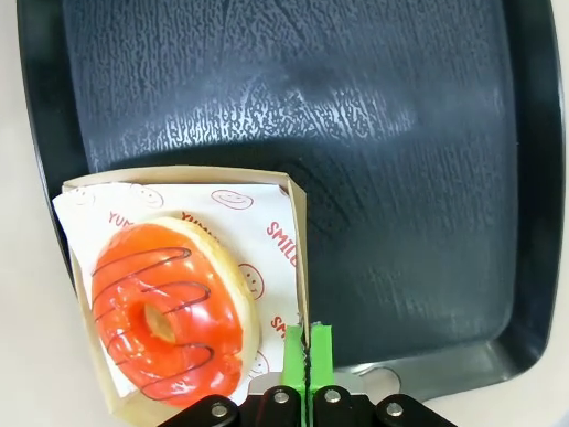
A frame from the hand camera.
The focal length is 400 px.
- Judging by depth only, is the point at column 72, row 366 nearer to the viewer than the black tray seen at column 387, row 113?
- No
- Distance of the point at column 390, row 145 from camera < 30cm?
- Yes
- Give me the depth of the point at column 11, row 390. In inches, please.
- 11.0in
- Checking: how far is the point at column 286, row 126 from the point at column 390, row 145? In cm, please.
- 5.6cm
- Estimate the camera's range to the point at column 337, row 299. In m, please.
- 0.231m
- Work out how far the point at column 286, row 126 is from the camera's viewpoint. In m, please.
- 0.206m
